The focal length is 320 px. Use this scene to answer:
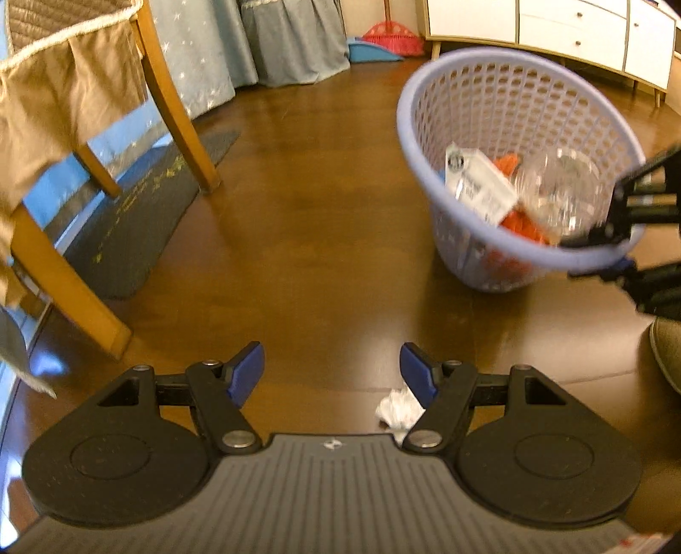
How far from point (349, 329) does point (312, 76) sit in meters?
1.041

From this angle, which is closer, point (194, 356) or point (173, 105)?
point (194, 356)

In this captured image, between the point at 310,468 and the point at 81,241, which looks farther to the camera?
the point at 81,241

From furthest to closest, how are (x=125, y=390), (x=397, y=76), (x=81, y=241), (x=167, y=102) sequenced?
1. (x=397, y=76)
2. (x=81, y=241)
3. (x=167, y=102)
4. (x=125, y=390)

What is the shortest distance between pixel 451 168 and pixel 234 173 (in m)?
0.557

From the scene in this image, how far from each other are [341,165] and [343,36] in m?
0.866

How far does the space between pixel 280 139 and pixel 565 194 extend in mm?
678

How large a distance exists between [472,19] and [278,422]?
1.404 metres

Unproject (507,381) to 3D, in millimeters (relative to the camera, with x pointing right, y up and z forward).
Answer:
(55, -35, 84)

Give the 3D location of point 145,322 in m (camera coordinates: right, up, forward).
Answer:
(-0.284, -0.080, 0.417)

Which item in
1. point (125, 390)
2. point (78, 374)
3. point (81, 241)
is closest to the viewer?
point (125, 390)

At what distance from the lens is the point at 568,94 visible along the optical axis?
225mm

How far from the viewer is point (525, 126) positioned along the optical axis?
291 mm

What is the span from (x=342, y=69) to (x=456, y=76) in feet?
3.438

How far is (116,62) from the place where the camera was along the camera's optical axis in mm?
283

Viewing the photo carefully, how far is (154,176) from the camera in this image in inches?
28.79

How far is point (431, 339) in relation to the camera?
33.8 cm

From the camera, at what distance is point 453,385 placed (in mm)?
83

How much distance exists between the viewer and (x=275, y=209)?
0.535 m

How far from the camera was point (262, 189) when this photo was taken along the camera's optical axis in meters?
0.585

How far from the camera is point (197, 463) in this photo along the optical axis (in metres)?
0.049

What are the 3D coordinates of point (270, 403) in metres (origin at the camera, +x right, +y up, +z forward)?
(-0.068, -0.145, 0.319)

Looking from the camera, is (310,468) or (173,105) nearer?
(310,468)
